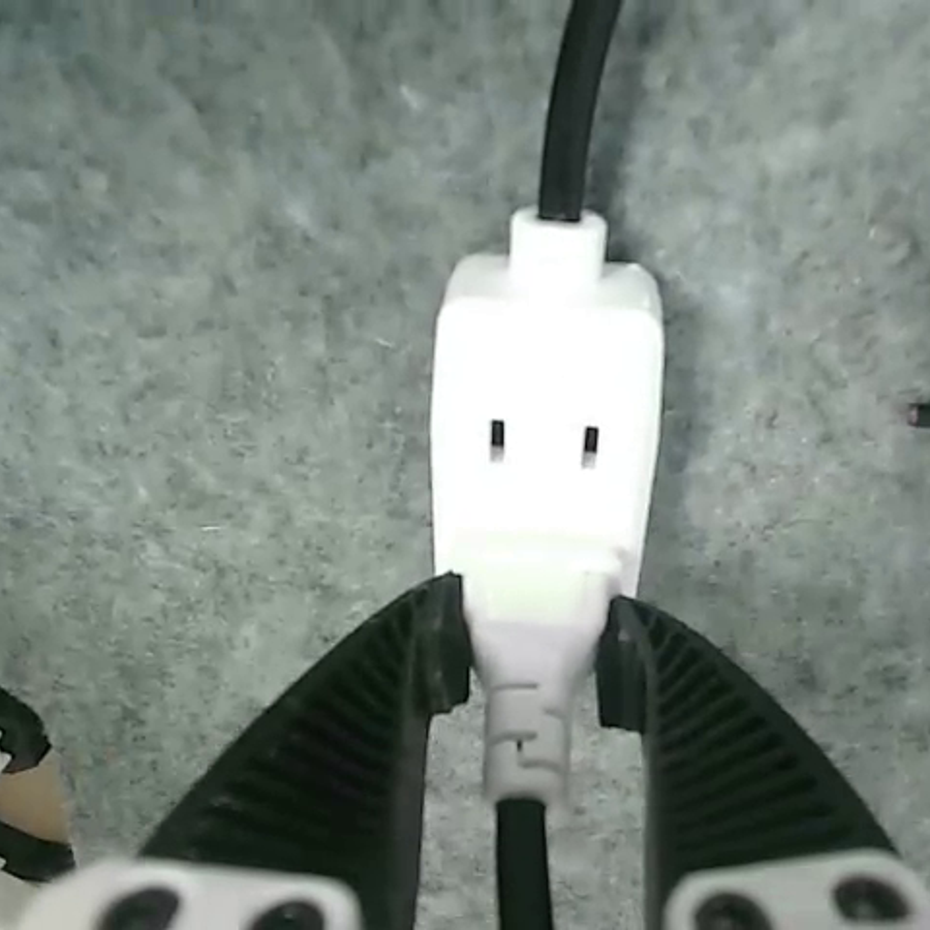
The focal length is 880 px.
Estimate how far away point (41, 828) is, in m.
0.204
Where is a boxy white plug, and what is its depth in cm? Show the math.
Position in the image: (551, 340)
Edges: (527, 795), (555, 224)
Size in pixels = √((555 − 527)² + (795 − 224)²) = 572 px
True size ≈ 7.6 cm
Distance = focal length × true size ÷ size in pixels = 880 × 7.6 ÷ 572 = 11.7 cm
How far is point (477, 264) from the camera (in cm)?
12.5
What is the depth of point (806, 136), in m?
0.115
